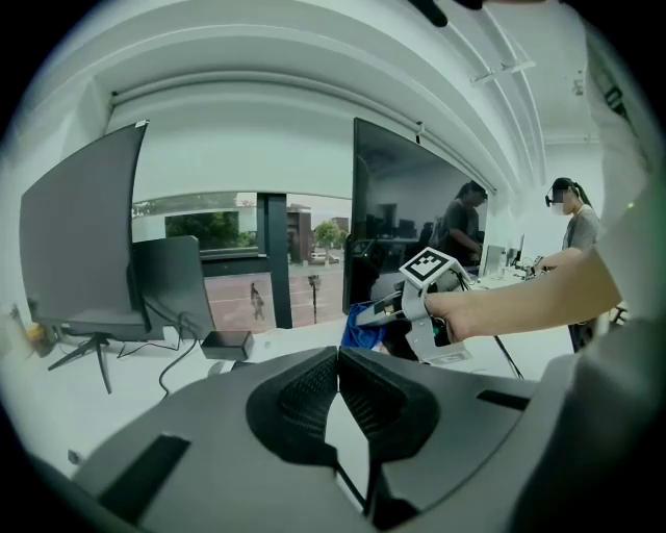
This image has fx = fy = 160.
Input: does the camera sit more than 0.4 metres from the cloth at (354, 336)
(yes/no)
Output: No.
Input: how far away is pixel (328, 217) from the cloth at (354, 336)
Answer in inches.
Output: 24.6 inches.
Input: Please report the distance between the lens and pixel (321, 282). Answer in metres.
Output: 0.813 metres.
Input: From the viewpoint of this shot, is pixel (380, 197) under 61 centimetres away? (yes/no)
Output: Yes.
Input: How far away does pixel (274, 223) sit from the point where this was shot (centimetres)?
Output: 62.1 centimetres.
